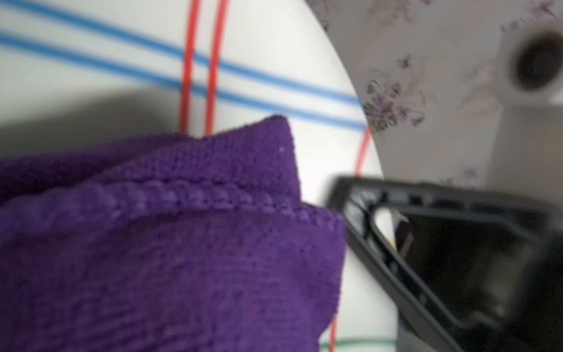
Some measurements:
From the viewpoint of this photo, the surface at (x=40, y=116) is 6.8 centimeters away.
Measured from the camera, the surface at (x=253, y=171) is 6.6 centimeters away.
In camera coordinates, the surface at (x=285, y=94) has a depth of 10.8 centimeters.
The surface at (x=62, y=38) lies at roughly 6.9 centimeters from the camera.
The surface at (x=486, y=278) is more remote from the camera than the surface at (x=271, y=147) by 7.0 centimeters.
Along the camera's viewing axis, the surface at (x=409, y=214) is 13.2 centimeters out.
